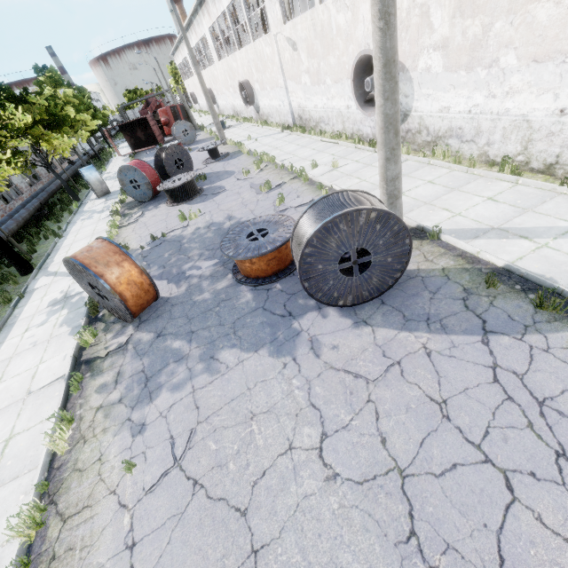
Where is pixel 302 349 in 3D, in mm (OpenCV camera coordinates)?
(339, 1214, 5285)

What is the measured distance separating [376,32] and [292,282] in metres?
4.87

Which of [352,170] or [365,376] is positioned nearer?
[365,376]

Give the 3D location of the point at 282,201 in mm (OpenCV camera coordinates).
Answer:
(-50, -3118, 10672)

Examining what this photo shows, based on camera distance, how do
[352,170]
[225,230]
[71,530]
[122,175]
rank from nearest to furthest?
[71,530] < [225,230] < [352,170] < [122,175]

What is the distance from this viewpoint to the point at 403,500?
3.27 meters

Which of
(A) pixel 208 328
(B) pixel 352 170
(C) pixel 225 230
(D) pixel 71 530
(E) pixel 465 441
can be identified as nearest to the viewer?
(E) pixel 465 441

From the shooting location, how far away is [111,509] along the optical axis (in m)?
4.04

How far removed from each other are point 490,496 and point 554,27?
29.9ft

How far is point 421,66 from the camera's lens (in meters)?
9.27

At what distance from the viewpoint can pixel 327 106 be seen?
15.2 m

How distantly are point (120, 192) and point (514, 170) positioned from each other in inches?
826

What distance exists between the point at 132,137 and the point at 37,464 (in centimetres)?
3860

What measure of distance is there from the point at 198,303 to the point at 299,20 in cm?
1542

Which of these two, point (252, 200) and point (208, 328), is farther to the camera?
point (252, 200)

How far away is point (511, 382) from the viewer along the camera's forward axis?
390 cm

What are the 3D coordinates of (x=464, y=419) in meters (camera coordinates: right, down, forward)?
(2.36, 1.77, 3.72)

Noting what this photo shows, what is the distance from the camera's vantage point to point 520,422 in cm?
353

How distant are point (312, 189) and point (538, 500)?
1004 centimetres

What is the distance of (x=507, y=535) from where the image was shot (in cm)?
285

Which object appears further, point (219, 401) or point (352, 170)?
point (352, 170)

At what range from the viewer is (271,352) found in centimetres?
542

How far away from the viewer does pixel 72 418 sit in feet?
17.7
